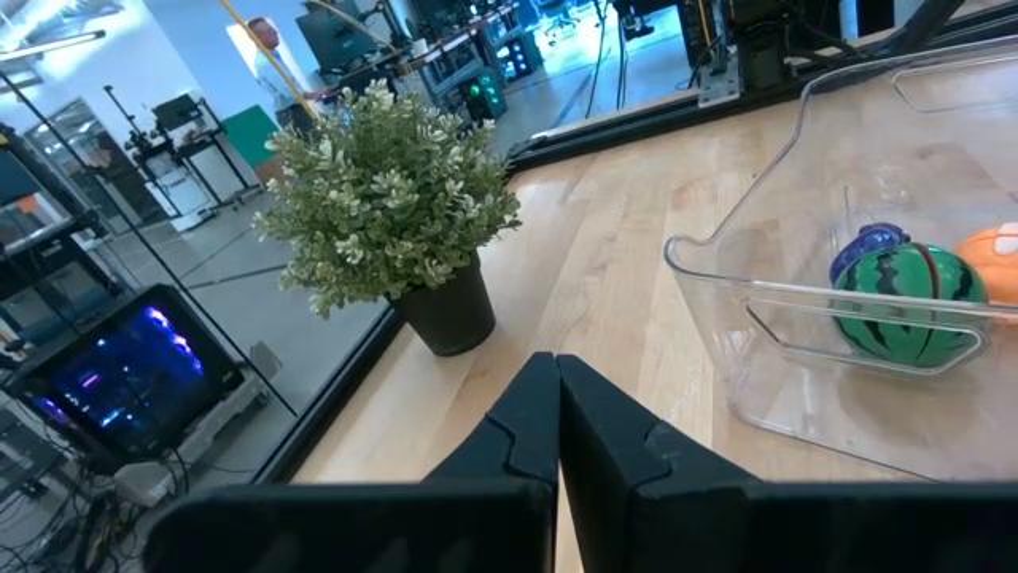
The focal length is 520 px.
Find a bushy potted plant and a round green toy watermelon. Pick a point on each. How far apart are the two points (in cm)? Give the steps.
Bushy potted plant: pixel (393, 198), depth ≈ 32.6 cm
Round green toy watermelon: pixel (913, 269), depth ≈ 23.9 cm
Offset across the image ≈ 26.8 cm
Depth offset = 32.6 - 23.9 = 8.7 cm
Distance = √(offset across the image² + depth offset²) = √(26.8² + 8.7²) = 28.2 cm
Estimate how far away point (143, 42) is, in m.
4.650
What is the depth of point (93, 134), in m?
4.597
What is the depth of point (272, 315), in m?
3.196
